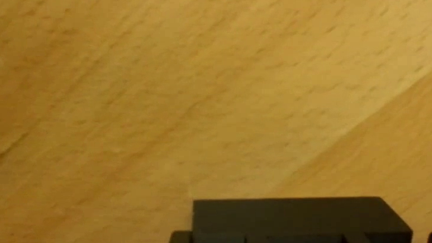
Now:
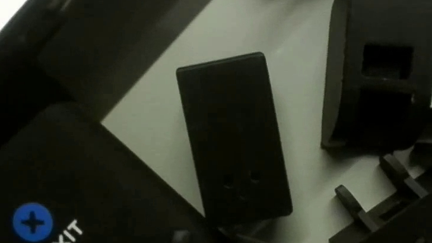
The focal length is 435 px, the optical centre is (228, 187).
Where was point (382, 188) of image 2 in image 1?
out of view
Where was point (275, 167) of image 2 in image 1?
out of view
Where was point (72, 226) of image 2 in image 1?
out of view
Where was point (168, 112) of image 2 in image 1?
out of view
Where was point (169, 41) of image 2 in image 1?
out of view
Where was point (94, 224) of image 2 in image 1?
out of view
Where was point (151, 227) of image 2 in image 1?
out of view
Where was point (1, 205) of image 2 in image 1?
out of view
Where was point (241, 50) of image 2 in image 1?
out of view
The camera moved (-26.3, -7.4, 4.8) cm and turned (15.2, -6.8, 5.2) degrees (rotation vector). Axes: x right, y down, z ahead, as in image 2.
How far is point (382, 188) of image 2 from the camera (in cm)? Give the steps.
Match in image 1: out of view, so can't triangulate
Depth ~ 26.0 cm
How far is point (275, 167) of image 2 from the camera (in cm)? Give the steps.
Match in image 1: out of view, so can't triangulate
Depth ~ 21.6 cm
